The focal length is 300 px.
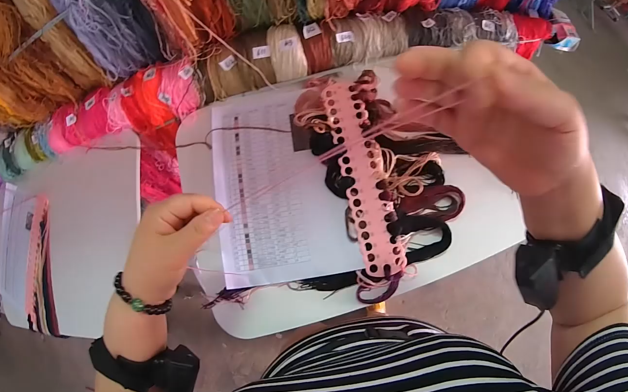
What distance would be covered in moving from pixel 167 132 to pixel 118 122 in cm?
10.5

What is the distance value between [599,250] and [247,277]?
422mm

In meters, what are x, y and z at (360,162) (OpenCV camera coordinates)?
(0.066, -0.047, 0.425)

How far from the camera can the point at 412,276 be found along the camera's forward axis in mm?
414

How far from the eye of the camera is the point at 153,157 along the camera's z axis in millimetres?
610

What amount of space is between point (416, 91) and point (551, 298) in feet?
0.658

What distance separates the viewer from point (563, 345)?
0.687 feet

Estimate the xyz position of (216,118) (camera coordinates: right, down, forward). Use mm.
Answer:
(-165, -129, 475)

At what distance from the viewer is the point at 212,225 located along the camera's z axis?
258 mm

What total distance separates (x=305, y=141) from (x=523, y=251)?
0.343m

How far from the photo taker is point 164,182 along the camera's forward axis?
710mm

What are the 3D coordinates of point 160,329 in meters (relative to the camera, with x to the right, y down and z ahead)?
(-0.168, 0.140, 0.267)

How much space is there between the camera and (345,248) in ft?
1.377

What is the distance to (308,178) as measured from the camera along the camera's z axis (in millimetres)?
446

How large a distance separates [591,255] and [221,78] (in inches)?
20.48

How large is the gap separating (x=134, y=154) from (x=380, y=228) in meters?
0.437

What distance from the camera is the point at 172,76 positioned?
0.425 meters

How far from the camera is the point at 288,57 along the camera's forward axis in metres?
0.424
